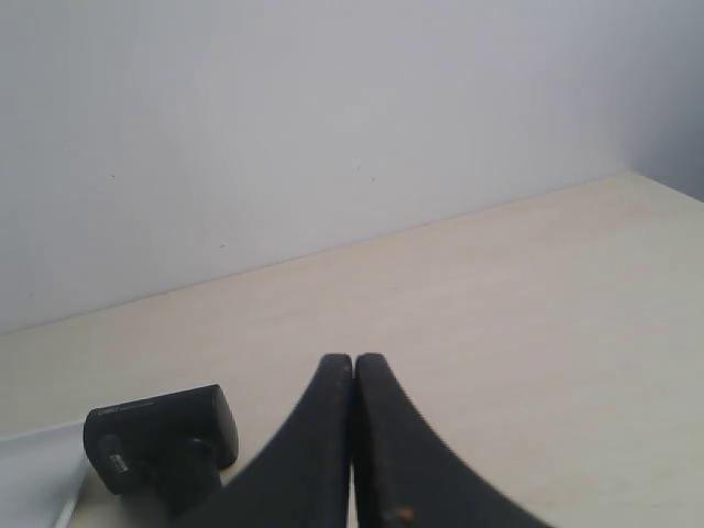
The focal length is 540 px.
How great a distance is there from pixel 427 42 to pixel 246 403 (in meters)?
0.410

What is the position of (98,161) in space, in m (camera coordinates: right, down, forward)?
(-0.281, -0.090, 0.609)

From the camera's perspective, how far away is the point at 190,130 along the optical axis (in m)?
0.603

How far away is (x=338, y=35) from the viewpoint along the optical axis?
57.4 cm

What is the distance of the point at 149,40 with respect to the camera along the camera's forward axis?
0.557 m

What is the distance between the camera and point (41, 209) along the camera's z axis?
0.628m

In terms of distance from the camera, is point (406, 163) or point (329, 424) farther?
point (406, 163)

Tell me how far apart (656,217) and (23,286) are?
2.395 ft

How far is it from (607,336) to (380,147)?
0.321 meters

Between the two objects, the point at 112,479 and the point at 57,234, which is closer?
the point at 112,479

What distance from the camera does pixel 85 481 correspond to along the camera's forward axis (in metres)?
0.424

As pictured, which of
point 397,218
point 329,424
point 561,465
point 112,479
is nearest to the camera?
point 329,424

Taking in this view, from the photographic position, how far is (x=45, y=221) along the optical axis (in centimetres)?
63.4

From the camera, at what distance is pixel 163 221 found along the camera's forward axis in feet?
2.125

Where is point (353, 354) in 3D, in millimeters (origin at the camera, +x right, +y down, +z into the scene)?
(2, 102, 491)

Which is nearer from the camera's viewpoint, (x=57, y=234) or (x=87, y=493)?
(x=87, y=493)

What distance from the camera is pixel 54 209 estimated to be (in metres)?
0.629

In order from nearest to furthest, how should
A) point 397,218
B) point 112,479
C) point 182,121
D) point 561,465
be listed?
point 561,465
point 112,479
point 182,121
point 397,218

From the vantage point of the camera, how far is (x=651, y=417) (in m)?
0.354

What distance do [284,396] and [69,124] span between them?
1.237ft

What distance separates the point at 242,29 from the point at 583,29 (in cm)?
36.6

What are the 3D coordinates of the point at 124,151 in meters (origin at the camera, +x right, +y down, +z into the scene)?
(-0.251, -0.101, 0.607)

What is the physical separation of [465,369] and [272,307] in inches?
9.71
